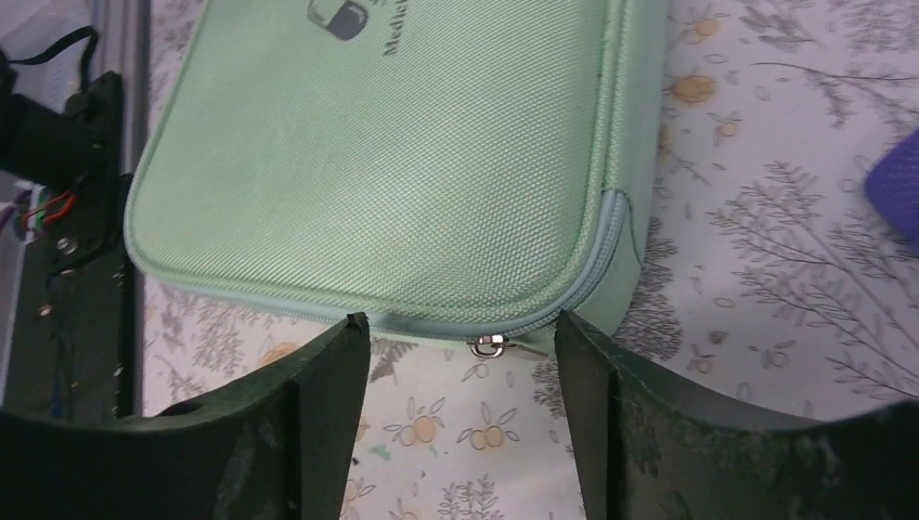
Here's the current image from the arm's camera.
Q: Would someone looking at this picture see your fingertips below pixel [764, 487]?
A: no
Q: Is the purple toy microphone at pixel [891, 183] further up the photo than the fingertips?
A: yes
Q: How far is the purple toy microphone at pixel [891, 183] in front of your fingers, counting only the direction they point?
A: 2.0in
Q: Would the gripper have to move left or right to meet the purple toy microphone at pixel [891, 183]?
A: right
